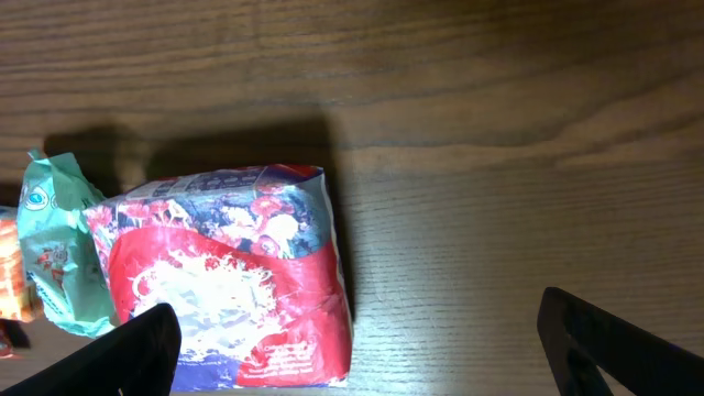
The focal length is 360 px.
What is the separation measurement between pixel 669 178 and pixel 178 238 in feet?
0.89

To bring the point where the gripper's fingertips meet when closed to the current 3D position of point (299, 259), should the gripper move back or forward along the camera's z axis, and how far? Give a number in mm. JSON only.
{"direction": "forward", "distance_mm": 82}

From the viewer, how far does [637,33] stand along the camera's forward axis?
0.614ft

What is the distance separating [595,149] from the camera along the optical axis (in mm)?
202

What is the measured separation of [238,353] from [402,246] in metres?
0.11

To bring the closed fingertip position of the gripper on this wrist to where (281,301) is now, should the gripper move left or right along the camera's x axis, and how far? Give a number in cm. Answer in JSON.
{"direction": "left", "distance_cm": 3.4}

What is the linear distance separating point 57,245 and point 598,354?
0.873 ft

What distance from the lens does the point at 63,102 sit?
23.2 cm

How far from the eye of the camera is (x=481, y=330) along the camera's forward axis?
0.24m

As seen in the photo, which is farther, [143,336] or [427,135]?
[427,135]

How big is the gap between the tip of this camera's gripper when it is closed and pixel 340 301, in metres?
0.10

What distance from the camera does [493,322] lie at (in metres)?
0.23

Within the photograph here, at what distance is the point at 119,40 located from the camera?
21.9 centimetres

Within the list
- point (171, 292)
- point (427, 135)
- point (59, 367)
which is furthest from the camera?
point (427, 135)

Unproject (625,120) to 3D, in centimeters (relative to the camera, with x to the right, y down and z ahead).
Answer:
(15.4, -4.2, 19.7)

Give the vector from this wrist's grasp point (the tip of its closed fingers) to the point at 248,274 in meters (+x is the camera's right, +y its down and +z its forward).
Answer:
(-0.050, 0.004, 0.082)

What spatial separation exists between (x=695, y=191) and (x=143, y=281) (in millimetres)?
309

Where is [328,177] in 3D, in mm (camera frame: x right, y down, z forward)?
(-13, -12, 224)

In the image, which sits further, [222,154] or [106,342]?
[222,154]

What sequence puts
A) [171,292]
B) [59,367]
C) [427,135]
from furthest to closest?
[427,135]
[171,292]
[59,367]

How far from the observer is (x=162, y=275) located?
7.20 inches

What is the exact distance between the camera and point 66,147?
23.9 centimetres

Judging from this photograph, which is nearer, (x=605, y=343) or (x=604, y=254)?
(x=605, y=343)

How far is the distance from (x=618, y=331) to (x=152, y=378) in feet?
0.34

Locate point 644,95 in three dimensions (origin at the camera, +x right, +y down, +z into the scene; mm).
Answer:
(162, -55, 193)

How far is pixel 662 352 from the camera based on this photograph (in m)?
0.06

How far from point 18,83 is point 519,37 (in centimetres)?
31.3
